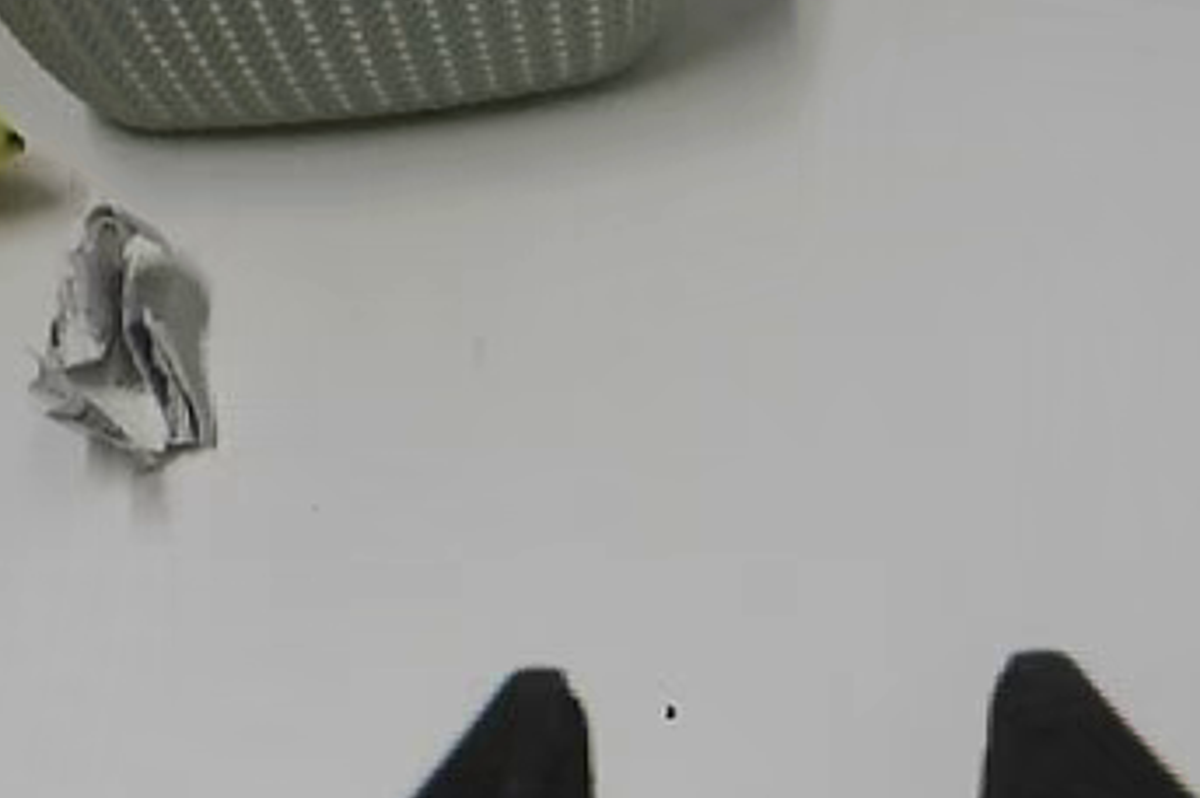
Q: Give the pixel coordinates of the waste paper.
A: <124, 334>
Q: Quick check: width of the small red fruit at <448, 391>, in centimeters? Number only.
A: can't see any small red fruit
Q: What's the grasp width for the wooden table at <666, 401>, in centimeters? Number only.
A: not found
